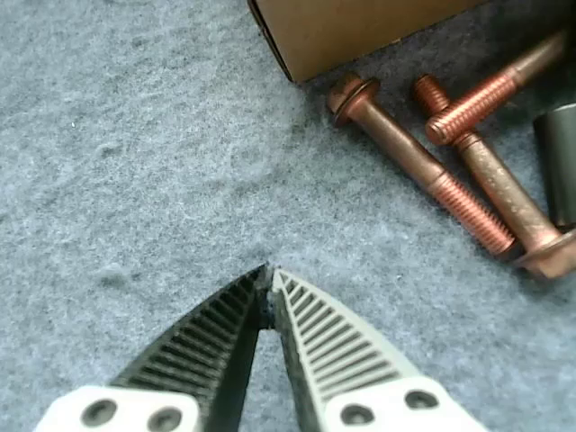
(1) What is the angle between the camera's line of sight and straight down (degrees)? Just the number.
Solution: 16
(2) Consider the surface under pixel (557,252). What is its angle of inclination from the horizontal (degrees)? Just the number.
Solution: 8
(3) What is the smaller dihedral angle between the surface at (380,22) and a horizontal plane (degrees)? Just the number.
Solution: 86
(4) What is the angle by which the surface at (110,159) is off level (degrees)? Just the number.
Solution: 0
